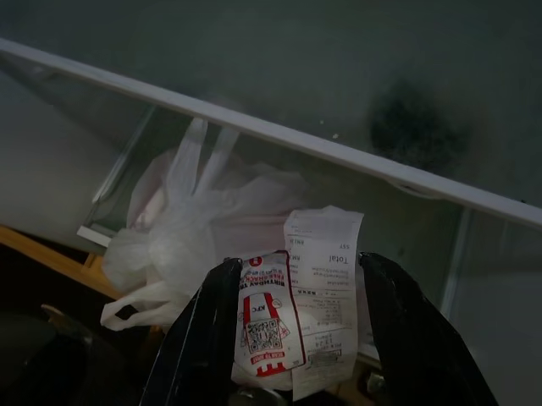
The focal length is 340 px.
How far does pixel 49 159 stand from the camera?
36.1 centimetres

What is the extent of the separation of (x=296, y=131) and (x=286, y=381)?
199 millimetres

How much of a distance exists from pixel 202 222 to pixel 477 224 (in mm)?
327

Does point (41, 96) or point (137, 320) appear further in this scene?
point (41, 96)

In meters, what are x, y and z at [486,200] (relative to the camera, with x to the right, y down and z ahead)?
(0.123, 0.001, 0.191)

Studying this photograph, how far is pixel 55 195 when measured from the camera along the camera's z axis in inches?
15.23

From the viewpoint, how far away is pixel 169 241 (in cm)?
25.0

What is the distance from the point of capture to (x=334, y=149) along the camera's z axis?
7.95 inches

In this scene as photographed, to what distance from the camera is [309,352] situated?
0.868 feet

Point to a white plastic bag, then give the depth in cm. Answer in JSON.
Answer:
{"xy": [182, 233], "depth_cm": 25.4}

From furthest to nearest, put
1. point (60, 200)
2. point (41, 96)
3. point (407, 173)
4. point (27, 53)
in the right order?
point (60, 200) > point (41, 96) > point (27, 53) > point (407, 173)

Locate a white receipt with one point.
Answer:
(326, 283)

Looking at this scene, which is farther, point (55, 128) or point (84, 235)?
point (84, 235)

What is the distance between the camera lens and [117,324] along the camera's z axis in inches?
11.63

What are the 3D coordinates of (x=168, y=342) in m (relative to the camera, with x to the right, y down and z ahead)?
(-0.022, 0.031, 0.075)

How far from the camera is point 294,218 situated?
0.286 metres

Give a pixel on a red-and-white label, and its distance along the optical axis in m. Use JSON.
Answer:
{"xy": [267, 317], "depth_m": 0.262}

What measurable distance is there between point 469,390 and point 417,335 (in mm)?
13

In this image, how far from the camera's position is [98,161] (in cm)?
43.0

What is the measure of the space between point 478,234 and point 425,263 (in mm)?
68
